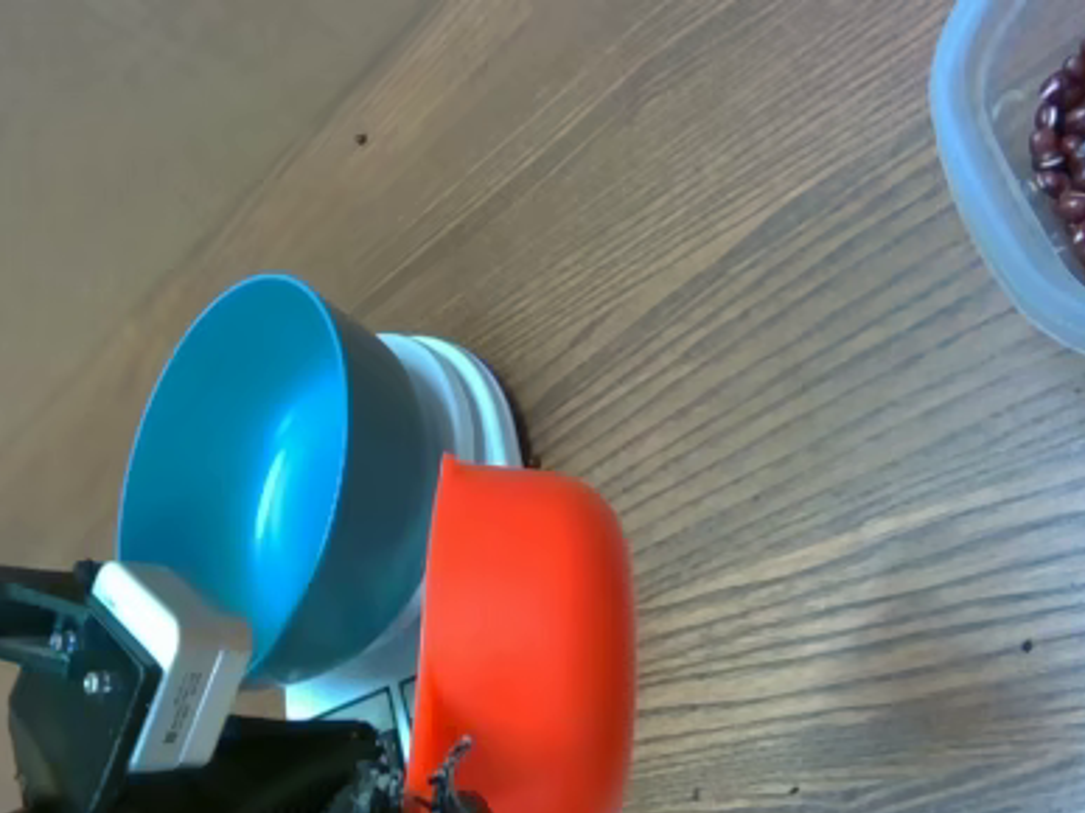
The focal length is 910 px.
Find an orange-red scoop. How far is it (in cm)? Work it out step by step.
Pixel: (528, 640)
Endpoints: (421, 659), (634, 675)
Span in the image = sqrt((634 - 421)^2 + (675 - 659)^2) = 214 px
Actual span: about 2.8 cm
Depth = focal length * actual span / span in the image = 910 * 2.8 / 214 = 11.9 cm
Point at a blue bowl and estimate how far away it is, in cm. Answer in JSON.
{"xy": [278, 494], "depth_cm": 42.9}
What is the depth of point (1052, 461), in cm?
24.0
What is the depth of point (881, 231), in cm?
28.9
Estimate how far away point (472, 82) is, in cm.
46.3
